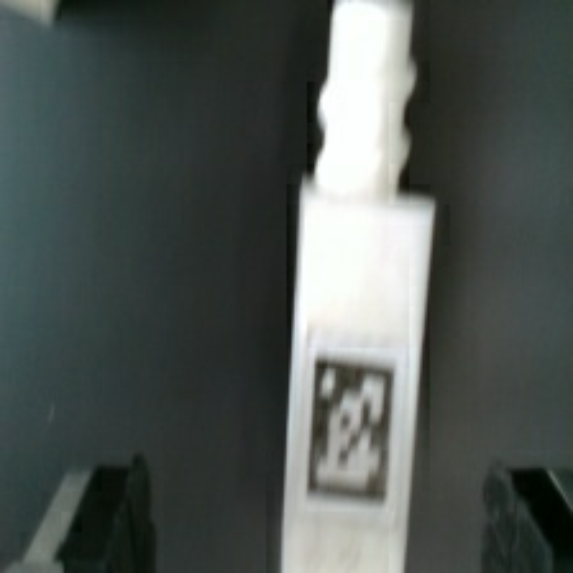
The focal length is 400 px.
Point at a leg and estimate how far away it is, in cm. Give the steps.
Position in the image: (359, 333)
Edge pixels: (298, 284), (426, 292)
Apparent span = √((426 − 298)² + (292 − 284)²) = 128 px
Real span ≈ 3.1 cm
Distance = focal length × real span / apparent span = 400 × 3.1 / 128 = 9.7 cm
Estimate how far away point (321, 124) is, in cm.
12.2
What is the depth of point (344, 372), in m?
0.099
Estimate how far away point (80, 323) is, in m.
0.127
